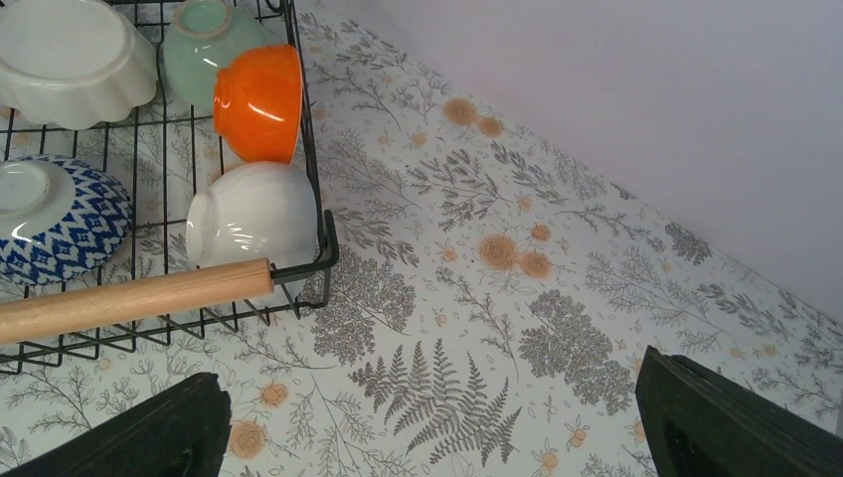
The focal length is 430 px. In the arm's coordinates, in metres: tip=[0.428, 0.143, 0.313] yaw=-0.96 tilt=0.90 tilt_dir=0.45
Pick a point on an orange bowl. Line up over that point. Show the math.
Orange bowl: at (258, 86)
Where the gripper would land: (371, 429)
Offset right in the image: about -0.111 m
Offset up in the image: about 0.252 m
Image right, in the arm's axes = (cos(yaw), sin(yaw)) = (cos(-0.96), sin(-0.96)) = (0.574, -0.819)
Image up, in the arm's axes = (-sin(yaw), cos(yaw)) = (0.819, 0.574)
Move = offset right * image right + offset up * image up = -0.111 * (0.574, -0.819) + 0.252 * (0.819, 0.574) = (0.143, 0.236) m
Goal = tip + move = (0.428, 0.143) + (0.143, 0.236) = (0.571, 0.379) m
Length of the move = sqrt(0.143^2 + 0.236^2) = 0.276 m
Lined up before the move (within 0.02 m)? 0.276 >= 0.02, so no
